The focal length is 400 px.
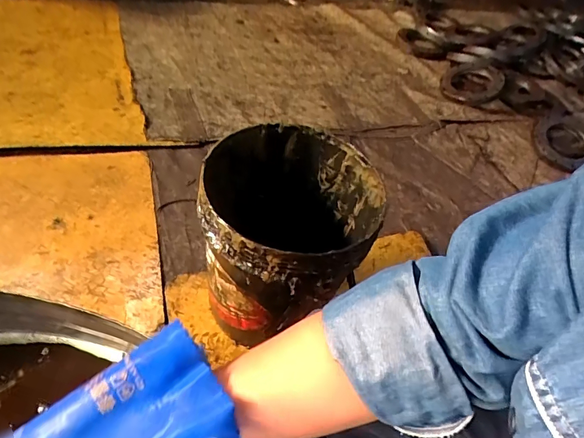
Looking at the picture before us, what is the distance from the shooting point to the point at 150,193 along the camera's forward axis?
0.980 m

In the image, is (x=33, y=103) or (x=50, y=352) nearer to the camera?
(x=50, y=352)

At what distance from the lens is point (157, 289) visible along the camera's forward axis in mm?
823

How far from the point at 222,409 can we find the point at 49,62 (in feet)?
5.089

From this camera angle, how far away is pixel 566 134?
4.888ft

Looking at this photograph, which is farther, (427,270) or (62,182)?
(62,182)

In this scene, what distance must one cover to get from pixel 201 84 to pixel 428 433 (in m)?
1.193

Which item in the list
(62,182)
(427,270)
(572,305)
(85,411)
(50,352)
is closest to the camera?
(572,305)

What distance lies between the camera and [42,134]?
108.7 cm

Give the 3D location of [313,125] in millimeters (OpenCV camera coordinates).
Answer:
(61, -266, 1137)

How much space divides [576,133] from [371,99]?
841 millimetres

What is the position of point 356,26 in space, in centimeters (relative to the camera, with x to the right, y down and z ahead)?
(20.3, -60.0, 125.3)

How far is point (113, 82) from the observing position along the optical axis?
1.325 meters

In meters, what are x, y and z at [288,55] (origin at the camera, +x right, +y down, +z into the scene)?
(-0.010, -0.499, 1.228)

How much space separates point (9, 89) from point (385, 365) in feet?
4.763

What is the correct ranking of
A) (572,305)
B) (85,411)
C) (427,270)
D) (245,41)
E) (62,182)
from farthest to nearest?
(245,41) > (62,182) > (427,270) > (85,411) > (572,305)

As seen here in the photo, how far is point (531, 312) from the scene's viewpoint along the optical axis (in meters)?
0.227

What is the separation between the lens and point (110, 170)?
1.036 m

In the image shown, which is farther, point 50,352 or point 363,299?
point 50,352

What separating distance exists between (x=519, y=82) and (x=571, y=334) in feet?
5.917

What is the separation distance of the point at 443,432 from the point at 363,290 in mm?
113

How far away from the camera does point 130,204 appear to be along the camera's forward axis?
0.954 meters

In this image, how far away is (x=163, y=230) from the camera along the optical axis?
90.9 cm
